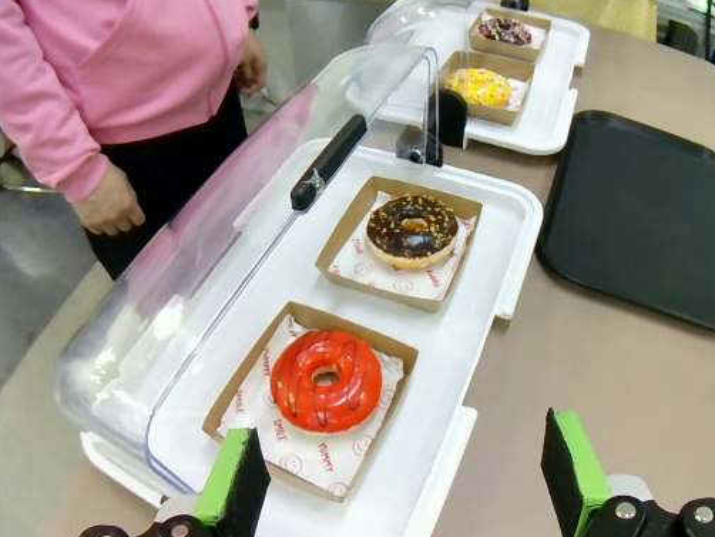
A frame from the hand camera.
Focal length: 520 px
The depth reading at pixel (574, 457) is 107mm.
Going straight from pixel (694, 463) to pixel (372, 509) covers 293mm.
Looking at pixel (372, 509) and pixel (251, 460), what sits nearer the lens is pixel (251, 460).
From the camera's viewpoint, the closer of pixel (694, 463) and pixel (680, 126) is pixel (694, 463).
